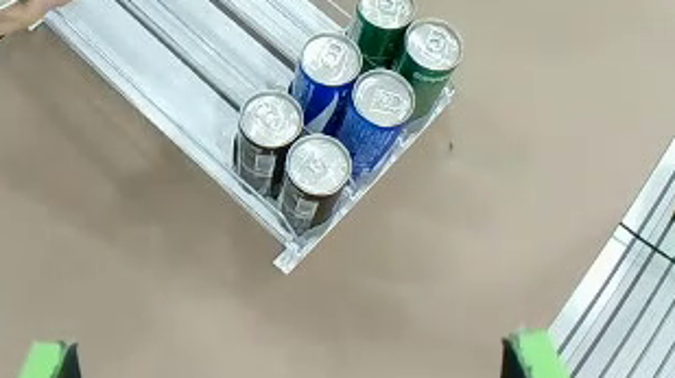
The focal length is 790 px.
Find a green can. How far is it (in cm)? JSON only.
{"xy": [429, 62], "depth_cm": 64.8}
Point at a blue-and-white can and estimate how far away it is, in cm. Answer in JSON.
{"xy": [330, 62], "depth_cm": 63.7}
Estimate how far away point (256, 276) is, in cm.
69.5
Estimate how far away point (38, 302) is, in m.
0.660
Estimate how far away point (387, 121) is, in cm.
62.1
